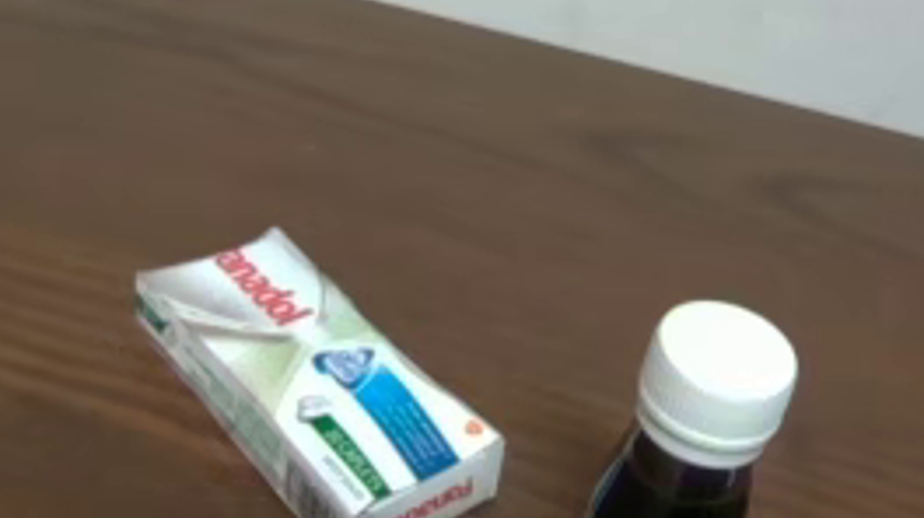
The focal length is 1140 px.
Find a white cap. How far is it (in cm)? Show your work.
Pixel: (722, 358)
Edges: (688, 461), (743, 310)
Apparent span = √((743 − 688)² + (461 − 310)²) = 161 px
Actual span ≈ 3.3 cm
Depth = focal length × actual span ÷ apparent span = 1140 × 3.3 ÷ 161 = 23.4 cm
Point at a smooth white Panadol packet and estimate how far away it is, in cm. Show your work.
Pixel: (372, 449)
Edges: (243, 446), (376, 333)
Apparent span = √((376 − 243)² + (446 − 333)²) = 175 px
Actual span ≈ 4.8 cm
Depth = focal length × actual span ÷ apparent span = 1140 × 4.8 ÷ 175 = 31.3 cm
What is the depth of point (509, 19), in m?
0.61
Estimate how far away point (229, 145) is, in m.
0.47
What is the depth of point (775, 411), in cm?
22.3
